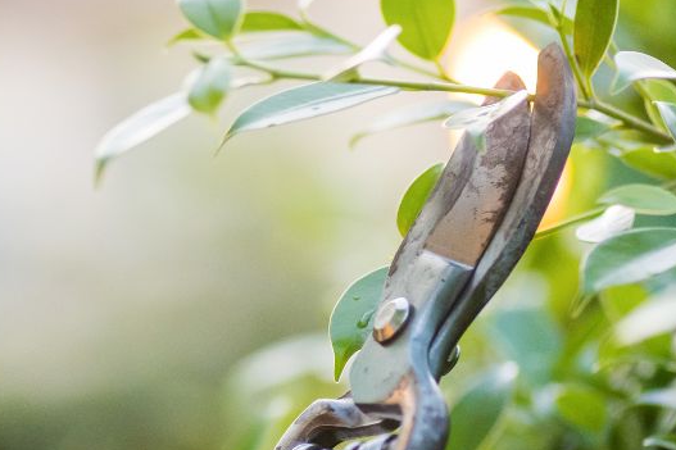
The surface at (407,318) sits 31.9 centimeters from the camera.
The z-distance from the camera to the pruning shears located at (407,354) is 31.4 centimeters.
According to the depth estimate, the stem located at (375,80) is 32.6 centimeters from the camera.
